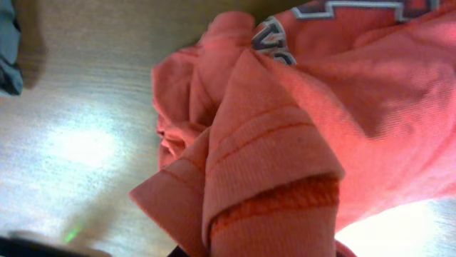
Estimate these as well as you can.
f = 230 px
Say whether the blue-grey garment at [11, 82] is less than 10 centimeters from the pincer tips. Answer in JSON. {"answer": false}
